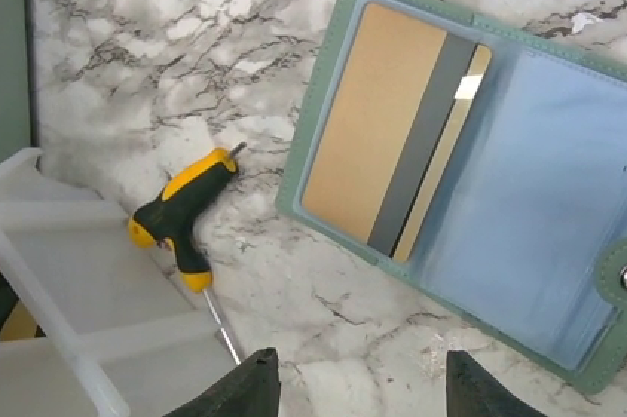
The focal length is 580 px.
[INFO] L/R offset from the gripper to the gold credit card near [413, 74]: Right by 1.8 centimeters
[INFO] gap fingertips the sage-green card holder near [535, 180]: 9.6 centimeters
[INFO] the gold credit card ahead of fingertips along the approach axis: 11.7 centimeters
